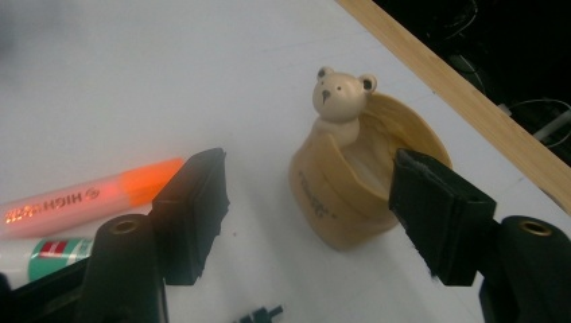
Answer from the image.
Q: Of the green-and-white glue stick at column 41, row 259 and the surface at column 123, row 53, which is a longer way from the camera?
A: surface at column 123, row 53
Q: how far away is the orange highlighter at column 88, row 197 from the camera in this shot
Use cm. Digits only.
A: 17.6
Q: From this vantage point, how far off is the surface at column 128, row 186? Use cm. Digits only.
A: 18.5
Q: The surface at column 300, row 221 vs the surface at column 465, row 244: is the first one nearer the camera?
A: No.
